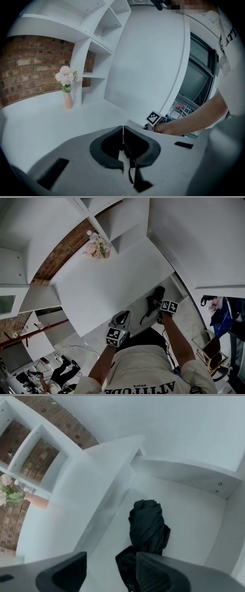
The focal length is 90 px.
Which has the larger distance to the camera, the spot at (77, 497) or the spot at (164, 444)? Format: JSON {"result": "spot at (164, 444)"}
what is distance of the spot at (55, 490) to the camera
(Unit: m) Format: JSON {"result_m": 0.369}
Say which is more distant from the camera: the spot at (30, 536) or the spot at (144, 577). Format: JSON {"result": "spot at (30, 536)"}
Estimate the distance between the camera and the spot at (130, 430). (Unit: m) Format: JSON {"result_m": 0.515}
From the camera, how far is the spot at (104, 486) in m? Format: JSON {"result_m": 0.201}
